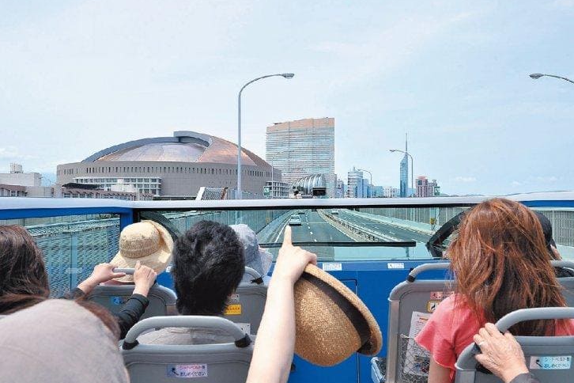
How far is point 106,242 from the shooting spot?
13.7 ft

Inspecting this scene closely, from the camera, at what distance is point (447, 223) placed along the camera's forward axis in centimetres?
438

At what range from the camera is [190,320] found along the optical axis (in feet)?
5.01

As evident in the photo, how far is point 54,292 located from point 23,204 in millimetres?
747

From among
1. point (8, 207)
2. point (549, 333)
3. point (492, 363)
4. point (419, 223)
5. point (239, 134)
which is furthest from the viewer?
point (239, 134)

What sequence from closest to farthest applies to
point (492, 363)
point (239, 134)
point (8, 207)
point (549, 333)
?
point (492, 363) → point (549, 333) → point (8, 207) → point (239, 134)

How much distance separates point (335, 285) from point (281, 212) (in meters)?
3.50

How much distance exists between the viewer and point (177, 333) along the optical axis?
1.75 meters

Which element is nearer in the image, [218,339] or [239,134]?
[218,339]

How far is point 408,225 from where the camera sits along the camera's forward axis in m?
5.15

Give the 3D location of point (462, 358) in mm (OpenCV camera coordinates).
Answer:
(549, 522, 1548)

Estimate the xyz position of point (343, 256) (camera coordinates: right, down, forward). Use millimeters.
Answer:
(506, 585, 4438)

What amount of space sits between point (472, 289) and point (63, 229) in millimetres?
2696

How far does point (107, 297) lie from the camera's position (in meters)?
2.36

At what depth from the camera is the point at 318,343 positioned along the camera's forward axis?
3.44ft

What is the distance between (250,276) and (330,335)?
5.74ft

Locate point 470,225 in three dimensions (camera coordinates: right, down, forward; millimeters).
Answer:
(692, 127, 1864)

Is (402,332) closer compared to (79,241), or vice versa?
(402,332)

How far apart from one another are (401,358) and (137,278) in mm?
1445

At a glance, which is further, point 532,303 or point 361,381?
point 361,381

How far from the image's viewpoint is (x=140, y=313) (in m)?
2.06

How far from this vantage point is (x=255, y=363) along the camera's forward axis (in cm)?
94

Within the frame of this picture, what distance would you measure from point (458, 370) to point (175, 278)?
1070 mm
